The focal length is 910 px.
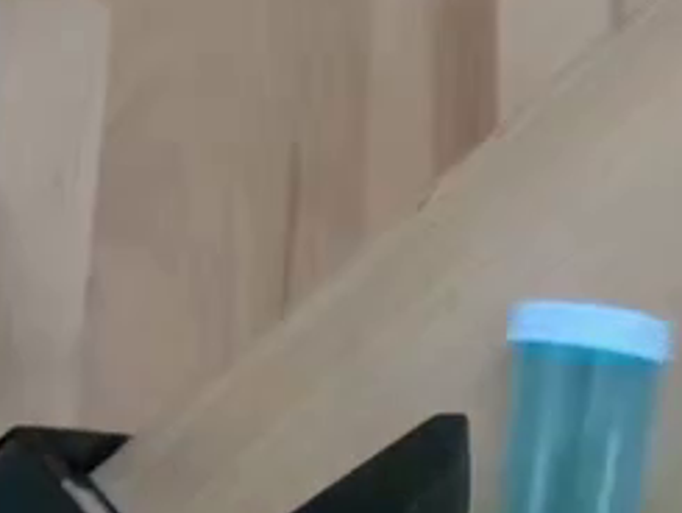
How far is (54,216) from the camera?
34.0cm

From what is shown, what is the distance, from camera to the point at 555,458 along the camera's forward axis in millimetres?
133

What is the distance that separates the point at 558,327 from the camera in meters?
0.135

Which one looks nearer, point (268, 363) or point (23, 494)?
point (23, 494)

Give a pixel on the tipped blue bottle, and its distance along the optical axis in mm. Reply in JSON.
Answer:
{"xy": [572, 503], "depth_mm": 132}

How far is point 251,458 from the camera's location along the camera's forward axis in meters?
0.160

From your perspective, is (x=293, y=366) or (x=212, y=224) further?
(x=212, y=224)

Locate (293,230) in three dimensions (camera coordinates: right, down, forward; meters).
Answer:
(-0.015, -0.009, 0.323)

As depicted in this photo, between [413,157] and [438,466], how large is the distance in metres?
0.241

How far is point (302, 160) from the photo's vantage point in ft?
1.077

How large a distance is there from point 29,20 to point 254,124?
9.1cm

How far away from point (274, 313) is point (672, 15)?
18.6 centimetres

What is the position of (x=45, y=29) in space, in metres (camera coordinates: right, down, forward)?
(-0.101, -0.081, 0.356)

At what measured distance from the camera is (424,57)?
329 millimetres

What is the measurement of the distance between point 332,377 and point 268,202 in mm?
172

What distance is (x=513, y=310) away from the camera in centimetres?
15.7

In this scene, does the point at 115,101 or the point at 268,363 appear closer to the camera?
the point at 268,363

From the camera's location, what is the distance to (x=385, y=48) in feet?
1.090
